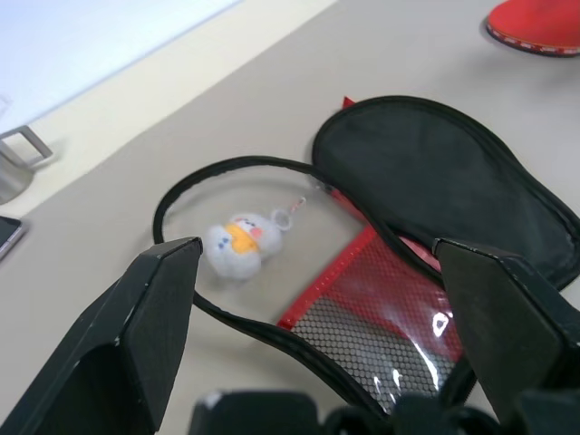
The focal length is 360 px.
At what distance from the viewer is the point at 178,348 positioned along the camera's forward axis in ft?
0.264

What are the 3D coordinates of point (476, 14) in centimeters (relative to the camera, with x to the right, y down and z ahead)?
(25.0, -27.5, 47.1)

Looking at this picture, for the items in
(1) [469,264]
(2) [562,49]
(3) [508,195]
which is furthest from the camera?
(2) [562,49]

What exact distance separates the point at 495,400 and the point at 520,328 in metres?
0.019

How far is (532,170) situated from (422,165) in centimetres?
9.5

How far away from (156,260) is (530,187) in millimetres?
319

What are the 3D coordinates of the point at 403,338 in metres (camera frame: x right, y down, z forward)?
(0.075, 0.078, 0.233)

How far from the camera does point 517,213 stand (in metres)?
0.280

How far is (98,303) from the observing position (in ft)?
0.213

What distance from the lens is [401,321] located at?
0.787ft

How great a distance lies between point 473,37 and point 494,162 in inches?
8.88

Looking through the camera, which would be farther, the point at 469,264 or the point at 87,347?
the point at 469,264

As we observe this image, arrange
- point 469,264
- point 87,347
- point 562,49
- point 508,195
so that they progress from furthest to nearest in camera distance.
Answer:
point 562,49
point 508,195
point 469,264
point 87,347

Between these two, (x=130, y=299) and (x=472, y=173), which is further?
(x=472, y=173)

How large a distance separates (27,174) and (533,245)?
0.465m

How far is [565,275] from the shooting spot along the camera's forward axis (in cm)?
25.4

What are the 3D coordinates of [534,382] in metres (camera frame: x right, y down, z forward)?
(0.045, 0.030, 0.064)

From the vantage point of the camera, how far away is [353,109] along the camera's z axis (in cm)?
37.3

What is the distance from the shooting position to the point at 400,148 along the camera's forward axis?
0.335 m

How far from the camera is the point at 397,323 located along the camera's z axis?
0.239 metres

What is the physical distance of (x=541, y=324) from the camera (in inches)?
2.48

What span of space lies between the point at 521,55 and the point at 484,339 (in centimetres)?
45.0

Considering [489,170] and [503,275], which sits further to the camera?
[489,170]
